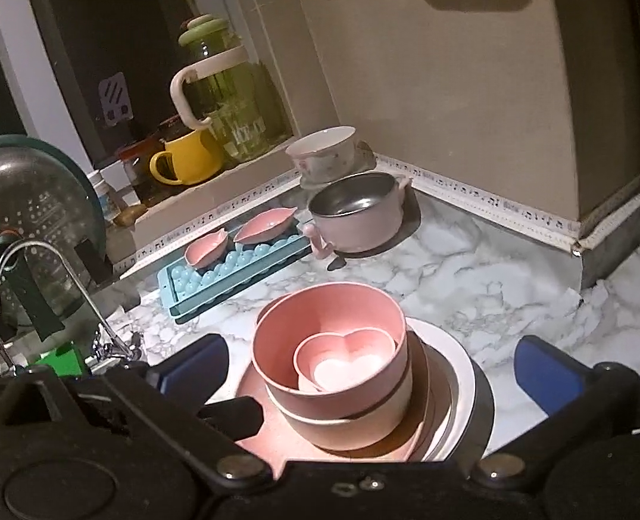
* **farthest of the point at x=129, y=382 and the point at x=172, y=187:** point at x=172, y=187
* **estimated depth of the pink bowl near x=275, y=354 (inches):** 13.0
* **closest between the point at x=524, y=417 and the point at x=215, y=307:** point at x=524, y=417
